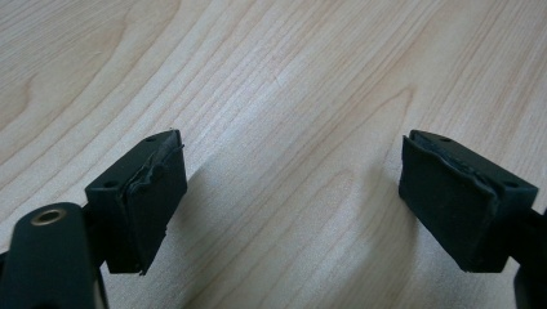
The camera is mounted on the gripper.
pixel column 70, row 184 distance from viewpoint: 0.10 meters
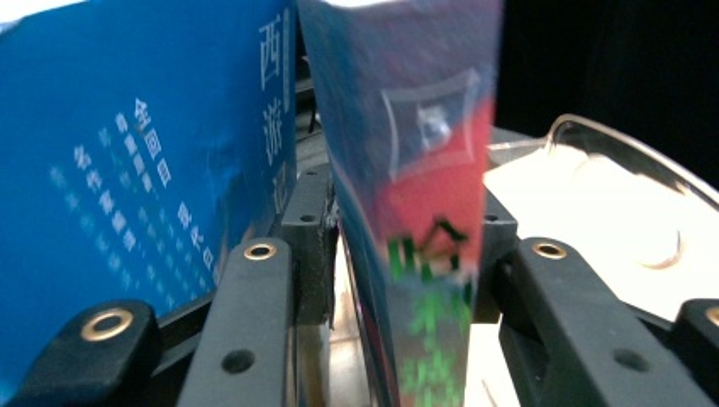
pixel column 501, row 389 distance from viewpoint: 0.24 meters
